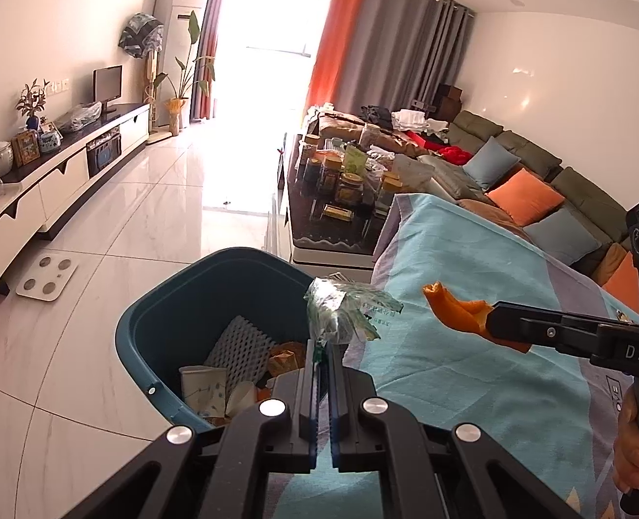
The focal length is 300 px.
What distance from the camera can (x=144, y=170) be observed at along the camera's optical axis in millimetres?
1766

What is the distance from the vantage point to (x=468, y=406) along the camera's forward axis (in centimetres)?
15.1

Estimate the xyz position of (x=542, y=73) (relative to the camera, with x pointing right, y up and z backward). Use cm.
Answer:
(183.5, 156.6, -158.3)

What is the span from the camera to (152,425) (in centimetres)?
62.3

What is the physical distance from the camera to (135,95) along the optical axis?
6.687 ft

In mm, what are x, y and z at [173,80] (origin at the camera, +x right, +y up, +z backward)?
(-1387, 1716, -2230)

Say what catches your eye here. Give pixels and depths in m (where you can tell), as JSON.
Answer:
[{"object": "long sofa", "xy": [537, 171], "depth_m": 1.541}, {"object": "white TV cabinet", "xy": [49, 191]}, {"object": "screen", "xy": [108, 82], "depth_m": 1.538}]

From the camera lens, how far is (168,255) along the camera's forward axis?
1.181 metres

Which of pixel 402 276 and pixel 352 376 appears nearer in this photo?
pixel 352 376

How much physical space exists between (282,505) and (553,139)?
251.7 centimetres

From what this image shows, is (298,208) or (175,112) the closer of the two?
(298,208)

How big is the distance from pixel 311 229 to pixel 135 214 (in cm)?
108.7

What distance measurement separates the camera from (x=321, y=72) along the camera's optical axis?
2.771 meters

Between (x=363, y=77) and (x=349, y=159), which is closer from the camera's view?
(x=349, y=159)

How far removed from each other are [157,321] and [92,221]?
1.474 meters

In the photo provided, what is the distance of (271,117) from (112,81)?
6.212 ft

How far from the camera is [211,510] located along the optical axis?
0.120 feet

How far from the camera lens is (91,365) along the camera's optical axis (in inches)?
27.09
